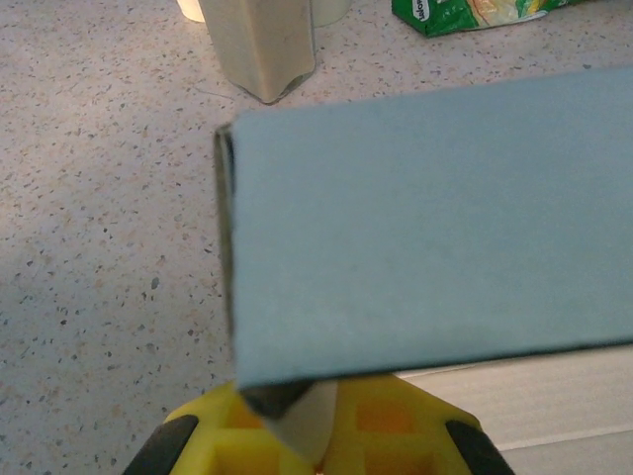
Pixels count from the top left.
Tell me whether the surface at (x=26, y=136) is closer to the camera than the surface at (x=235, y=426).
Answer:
No
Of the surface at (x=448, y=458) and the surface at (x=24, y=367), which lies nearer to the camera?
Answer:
The surface at (x=448, y=458), by the look of it.
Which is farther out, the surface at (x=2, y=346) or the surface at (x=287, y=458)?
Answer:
It would be the surface at (x=2, y=346).
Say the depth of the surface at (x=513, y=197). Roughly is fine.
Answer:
It's roughly 48 mm from the lens.
